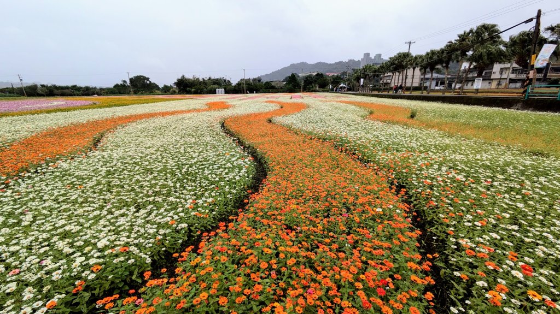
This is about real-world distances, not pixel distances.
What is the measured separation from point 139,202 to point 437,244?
27.0 feet

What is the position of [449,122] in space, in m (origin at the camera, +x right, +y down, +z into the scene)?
(13.61, -2.76, 17.72)

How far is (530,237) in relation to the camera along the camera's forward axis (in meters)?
4.95

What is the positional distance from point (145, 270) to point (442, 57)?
49.1 m

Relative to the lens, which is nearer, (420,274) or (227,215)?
(420,274)

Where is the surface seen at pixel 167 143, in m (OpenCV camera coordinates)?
(-6.72, -0.79, 13.23)

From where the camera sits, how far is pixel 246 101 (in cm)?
4200

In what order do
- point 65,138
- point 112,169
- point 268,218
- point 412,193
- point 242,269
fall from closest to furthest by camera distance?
1. point 242,269
2. point 268,218
3. point 412,193
4. point 112,169
5. point 65,138

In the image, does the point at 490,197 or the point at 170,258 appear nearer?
the point at 170,258

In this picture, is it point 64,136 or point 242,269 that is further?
point 64,136

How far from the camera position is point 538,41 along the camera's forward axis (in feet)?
102

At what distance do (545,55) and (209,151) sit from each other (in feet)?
94.6

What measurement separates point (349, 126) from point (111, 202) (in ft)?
51.2

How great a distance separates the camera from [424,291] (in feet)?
13.7

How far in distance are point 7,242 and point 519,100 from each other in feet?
119

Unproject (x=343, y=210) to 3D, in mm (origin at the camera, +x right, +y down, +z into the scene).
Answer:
(1805, 1518, 6262)

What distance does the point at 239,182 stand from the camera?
28.0 feet

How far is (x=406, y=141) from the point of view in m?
12.9

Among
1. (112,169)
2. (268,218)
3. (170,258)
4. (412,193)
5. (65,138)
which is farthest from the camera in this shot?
(65,138)

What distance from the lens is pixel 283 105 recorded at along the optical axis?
33406 millimetres

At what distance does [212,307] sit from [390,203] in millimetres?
5439

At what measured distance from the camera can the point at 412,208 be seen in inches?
263

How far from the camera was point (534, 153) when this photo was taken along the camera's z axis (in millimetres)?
10508
